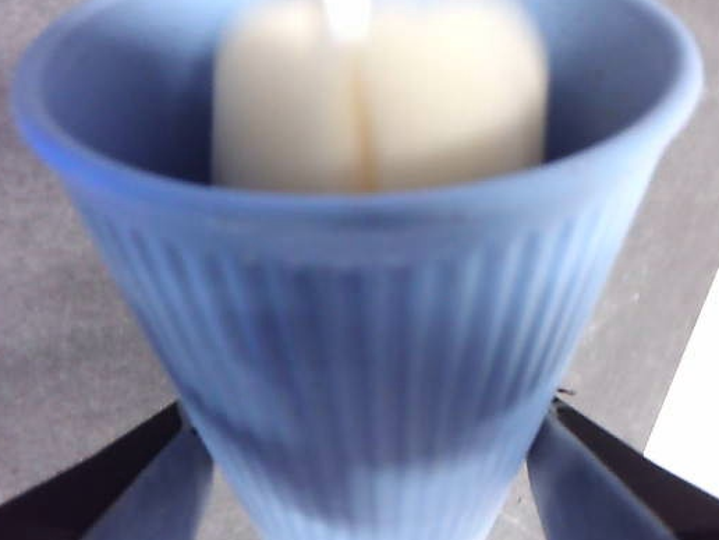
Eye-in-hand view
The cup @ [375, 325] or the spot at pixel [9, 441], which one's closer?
the cup @ [375, 325]

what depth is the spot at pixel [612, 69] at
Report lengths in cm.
8.8 centimeters

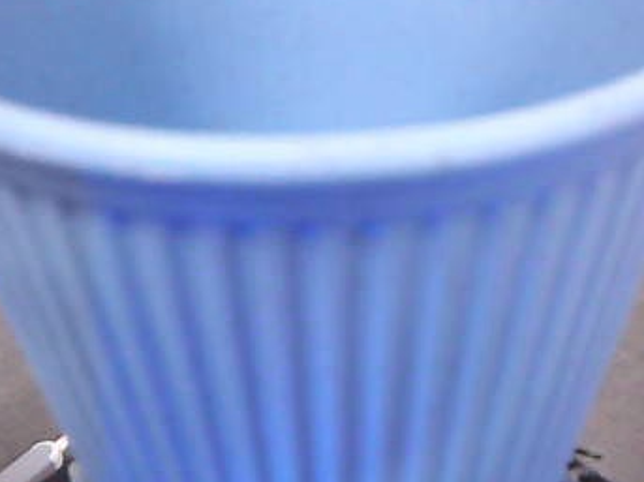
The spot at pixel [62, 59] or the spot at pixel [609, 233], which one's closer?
the spot at pixel [609, 233]

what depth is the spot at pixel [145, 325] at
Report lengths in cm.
6.2 centimeters

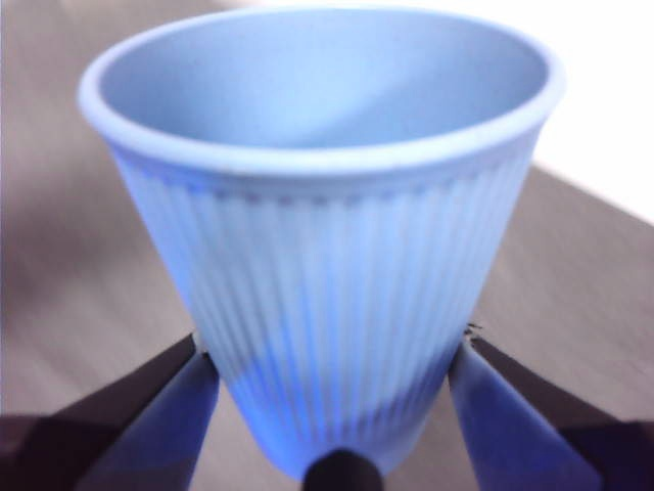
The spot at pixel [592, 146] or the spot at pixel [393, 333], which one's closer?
the spot at pixel [393, 333]

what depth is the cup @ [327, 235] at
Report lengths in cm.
5.8 centimeters

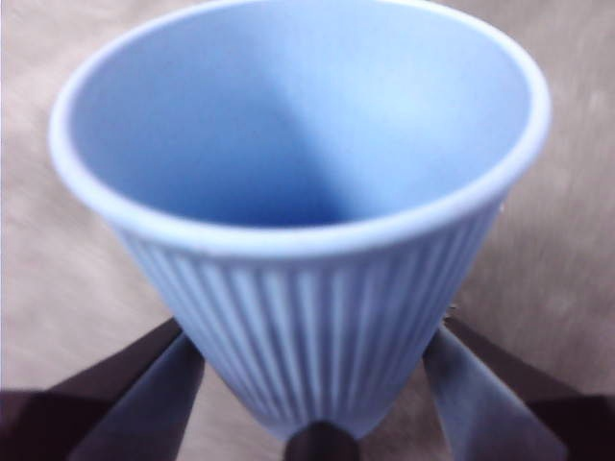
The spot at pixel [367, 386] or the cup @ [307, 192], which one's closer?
the spot at pixel [367, 386]

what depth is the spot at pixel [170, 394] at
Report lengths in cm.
10.0 centimeters

